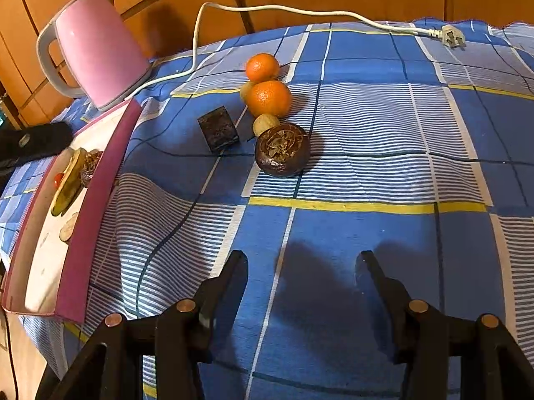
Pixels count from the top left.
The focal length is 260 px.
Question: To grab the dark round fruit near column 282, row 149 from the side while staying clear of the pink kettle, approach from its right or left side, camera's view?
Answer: right

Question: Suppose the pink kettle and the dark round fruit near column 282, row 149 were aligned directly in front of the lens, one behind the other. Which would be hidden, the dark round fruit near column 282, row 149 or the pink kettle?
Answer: the pink kettle

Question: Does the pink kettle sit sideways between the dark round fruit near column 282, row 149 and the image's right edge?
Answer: no

